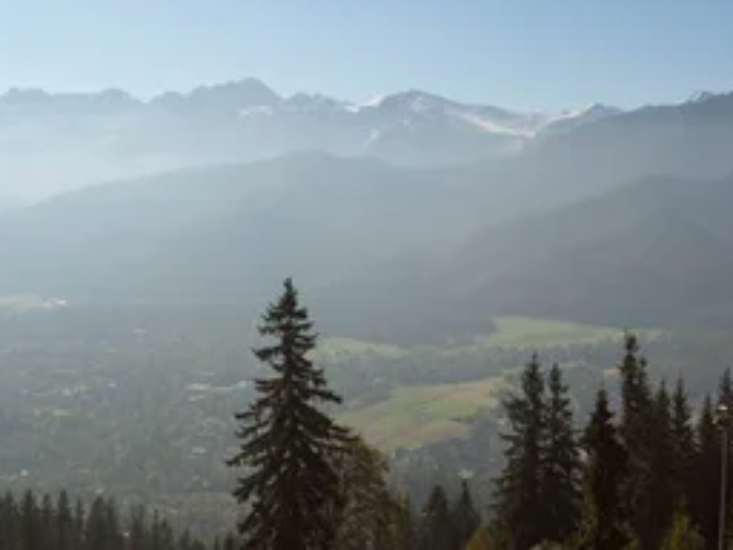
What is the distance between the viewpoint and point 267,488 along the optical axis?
5612 cm

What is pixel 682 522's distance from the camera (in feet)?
217

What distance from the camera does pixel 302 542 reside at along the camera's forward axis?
55926 mm

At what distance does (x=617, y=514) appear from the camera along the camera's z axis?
70650mm

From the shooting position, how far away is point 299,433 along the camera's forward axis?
56.1m

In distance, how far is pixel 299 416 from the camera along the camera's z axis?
184ft
